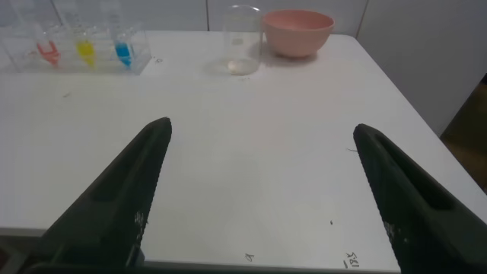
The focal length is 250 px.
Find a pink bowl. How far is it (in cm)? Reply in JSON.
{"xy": [288, 33], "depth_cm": 46.8}
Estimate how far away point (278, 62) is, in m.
0.523
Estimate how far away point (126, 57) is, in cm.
45.9
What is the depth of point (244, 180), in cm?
28.5
